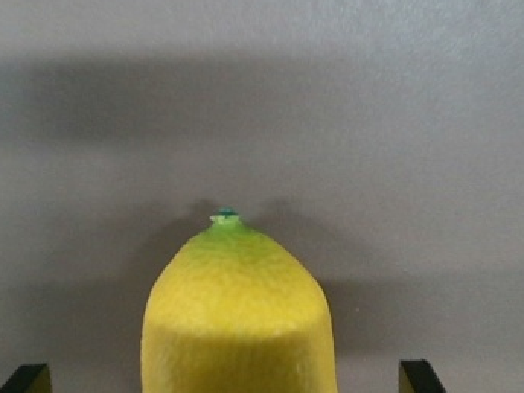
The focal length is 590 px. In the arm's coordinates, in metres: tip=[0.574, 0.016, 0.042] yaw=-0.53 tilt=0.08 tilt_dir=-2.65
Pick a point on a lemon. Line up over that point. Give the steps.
Lemon: pixel (239, 367)
Spot straight below the gripper: (227, 370)
Offset right in the image ≈ 0.005 m
Offset up in the image ≈ 0.009 m
Image right, in the arm's axes = (cos(yaw), sin(yaw)) = (cos(-0.53), sin(-0.53)) = (0.863, -0.506)
Image up, in the arm's axes = (-sin(yaw), cos(yaw)) = (0.506, 0.863)
Move = offset right × image right + offset up × image up = 0.005 × (0.863, -0.506) + 0.009 × (0.506, 0.863) = (0.009, 0.005) m
New position = tip + move = (0.574, 0.016) + (0.009, 0.005) = (0.583, 0.021) m
Distance to move = √(0.009² + 0.005²) = 0.010 m
Lined up to begin with (within 0.02 m)? 0.010 < 0.02, so yes
